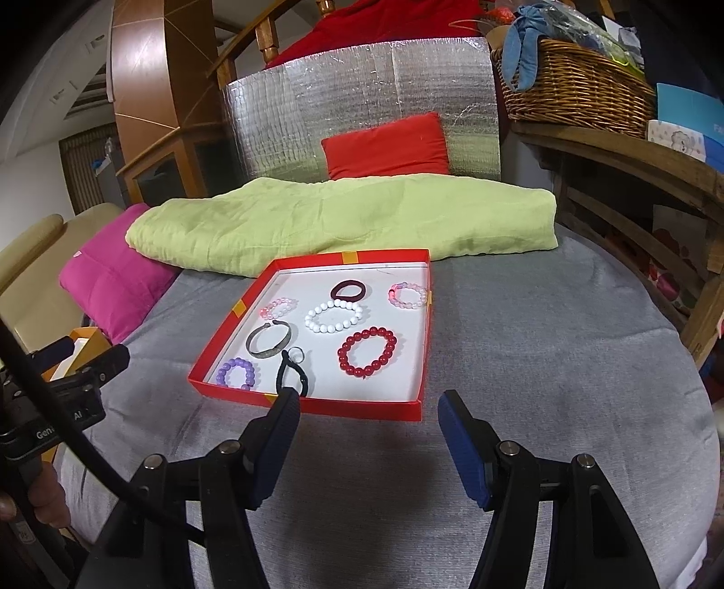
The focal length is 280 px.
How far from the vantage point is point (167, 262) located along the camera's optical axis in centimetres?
47.9

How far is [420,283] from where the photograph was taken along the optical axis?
1.239 ft

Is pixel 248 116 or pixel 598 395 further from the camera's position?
pixel 248 116

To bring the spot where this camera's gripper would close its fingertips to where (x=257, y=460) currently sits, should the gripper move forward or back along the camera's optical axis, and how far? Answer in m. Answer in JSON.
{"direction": "back", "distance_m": 0.058}

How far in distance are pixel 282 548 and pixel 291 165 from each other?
1111 millimetres

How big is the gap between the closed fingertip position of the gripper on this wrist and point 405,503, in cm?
11.0

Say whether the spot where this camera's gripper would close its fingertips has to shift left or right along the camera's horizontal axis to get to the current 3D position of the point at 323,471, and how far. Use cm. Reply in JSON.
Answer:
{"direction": "left", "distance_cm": 3.7}

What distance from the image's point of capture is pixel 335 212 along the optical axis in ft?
1.510

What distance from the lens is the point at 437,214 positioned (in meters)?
0.429

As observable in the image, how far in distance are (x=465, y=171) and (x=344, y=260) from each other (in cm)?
69.1

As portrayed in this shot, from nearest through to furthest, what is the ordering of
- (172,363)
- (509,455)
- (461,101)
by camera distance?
(509,455) → (172,363) → (461,101)

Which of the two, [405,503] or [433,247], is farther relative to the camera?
[433,247]

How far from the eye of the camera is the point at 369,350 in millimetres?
294

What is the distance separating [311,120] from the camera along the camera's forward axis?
798mm

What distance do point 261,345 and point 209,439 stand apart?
13.9 cm

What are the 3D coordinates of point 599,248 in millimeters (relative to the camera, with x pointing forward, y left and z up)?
(398, -466, 141)

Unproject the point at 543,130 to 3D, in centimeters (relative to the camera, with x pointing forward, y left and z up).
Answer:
(49.7, -46.6, 49.8)

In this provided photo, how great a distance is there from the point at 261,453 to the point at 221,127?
1.229 m

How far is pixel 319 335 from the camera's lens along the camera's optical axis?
0.329m

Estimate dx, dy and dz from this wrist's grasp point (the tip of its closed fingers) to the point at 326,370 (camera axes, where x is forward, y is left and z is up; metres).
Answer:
(0.154, 0.043, -0.017)

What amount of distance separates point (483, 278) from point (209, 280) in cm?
52.2

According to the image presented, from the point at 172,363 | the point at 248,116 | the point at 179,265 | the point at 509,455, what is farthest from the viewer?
the point at 248,116

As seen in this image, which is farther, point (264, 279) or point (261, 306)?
point (264, 279)

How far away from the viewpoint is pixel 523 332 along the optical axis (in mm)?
286

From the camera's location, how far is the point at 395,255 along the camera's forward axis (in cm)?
41.8

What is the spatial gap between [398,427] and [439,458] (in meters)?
0.046

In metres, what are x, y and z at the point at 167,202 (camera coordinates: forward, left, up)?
(0.510, 0.491, 0.288)
